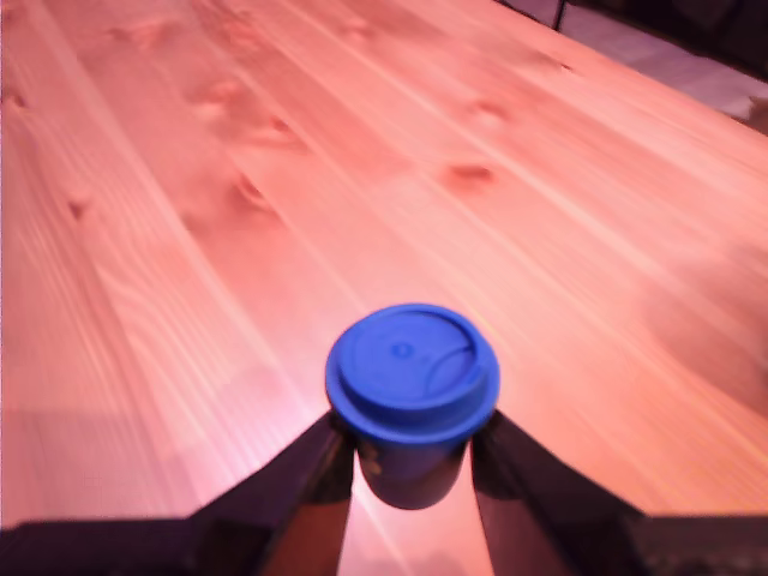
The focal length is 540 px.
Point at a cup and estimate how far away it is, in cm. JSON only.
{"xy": [412, 375], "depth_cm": 10.0}
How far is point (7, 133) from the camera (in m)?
0.346
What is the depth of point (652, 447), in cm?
21.2
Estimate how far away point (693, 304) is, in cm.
26.4
